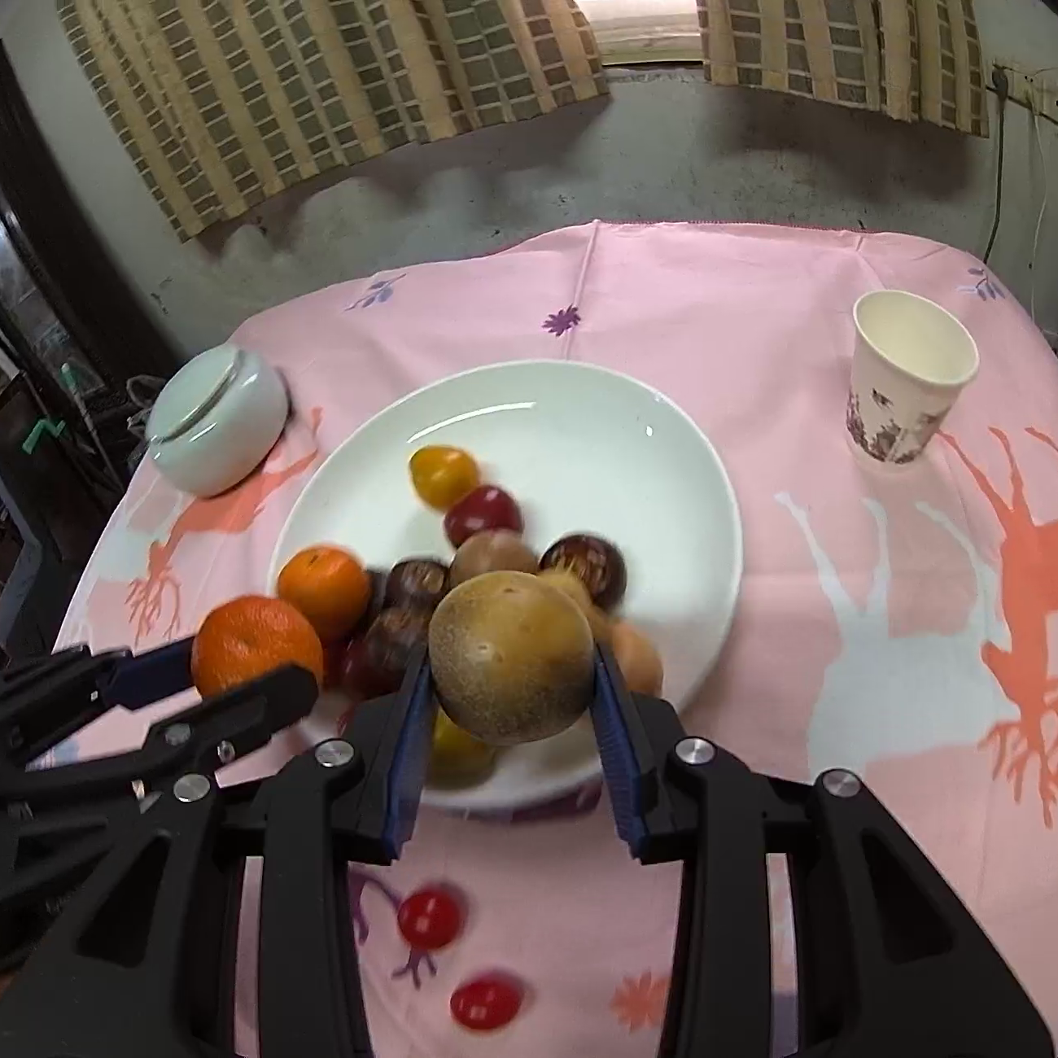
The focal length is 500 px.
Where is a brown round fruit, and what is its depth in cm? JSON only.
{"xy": [512, 652], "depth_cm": 10.3}
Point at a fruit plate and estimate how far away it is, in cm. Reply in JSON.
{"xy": [588, 449], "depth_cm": 28.3}
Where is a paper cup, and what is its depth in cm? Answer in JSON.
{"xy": [914, 358], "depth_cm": 19.5}
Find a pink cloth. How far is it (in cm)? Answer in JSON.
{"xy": [910, 655], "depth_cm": 17.6}
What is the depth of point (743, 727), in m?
0.192
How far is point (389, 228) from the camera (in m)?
0.847
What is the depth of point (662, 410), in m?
0.257
